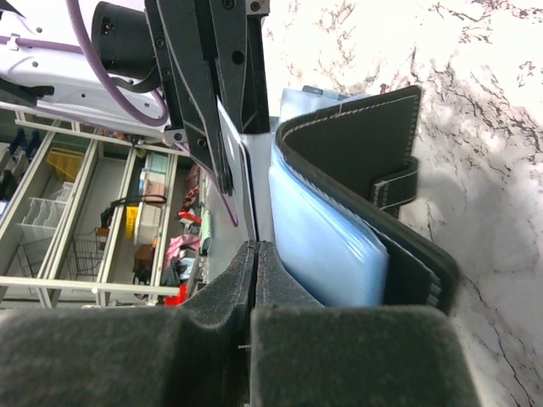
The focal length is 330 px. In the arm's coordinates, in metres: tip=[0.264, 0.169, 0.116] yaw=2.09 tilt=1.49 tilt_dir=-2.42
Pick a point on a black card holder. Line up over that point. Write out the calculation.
Black card holder: at (349, 148)
Going straight down, the gripper lands at: (441, 271)
Offset right in the picture ~ 0.040 m, after correcting for the viewing angle (in raw pixels, the point is left of the landing spot)
Offset up in the picture ~ 0.035 m
Picture right, in the arm's axes = (cos(yaw), sin(yaw)) = (cos(2.09), sin(2.09)) = (-0.496, 0.868)
Picture up, in the arm's axes = (-sin(yaw), cos(yaw)) = (-0.868, -0.496)
Move = offset right * picture right + offset up * picture up = 0.040 * (-0.496, 0.868) + 0.035 * (-0.868, -0.496) = (-0.050, 0.017) m
Target = tip + move = (0.264, 0.169) + (-0.050, 0.017) = (0.214, 0.186) m
Distance to move = sqrt((-0.050)**2 + 0.017**2) = 0.053 m
Lined up before the move (within 0.02 m)? 0.053 >= 0.02, so no
